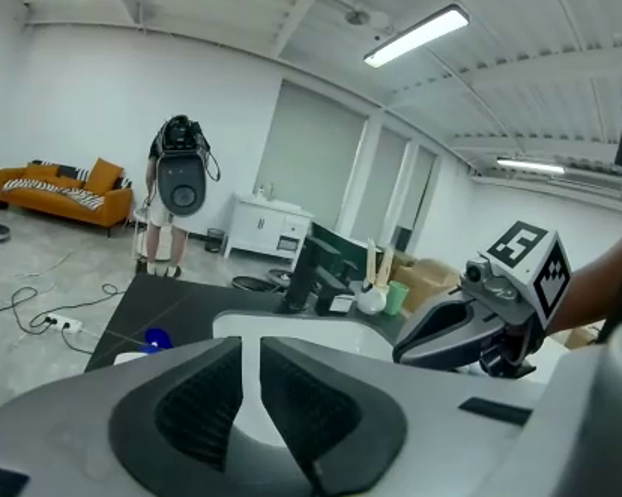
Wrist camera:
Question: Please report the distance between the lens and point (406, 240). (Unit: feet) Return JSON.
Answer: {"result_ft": 14.4}

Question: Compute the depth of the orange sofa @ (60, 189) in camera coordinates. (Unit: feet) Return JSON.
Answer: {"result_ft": 5.0}

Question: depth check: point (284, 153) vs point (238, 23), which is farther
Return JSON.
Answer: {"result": "point (284, 153)"}

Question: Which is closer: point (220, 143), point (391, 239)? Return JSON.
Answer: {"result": "point (220, 143)"}

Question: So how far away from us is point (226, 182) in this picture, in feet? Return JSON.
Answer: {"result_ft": 9.2}

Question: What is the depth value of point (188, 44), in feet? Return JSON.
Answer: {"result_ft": 6.5}

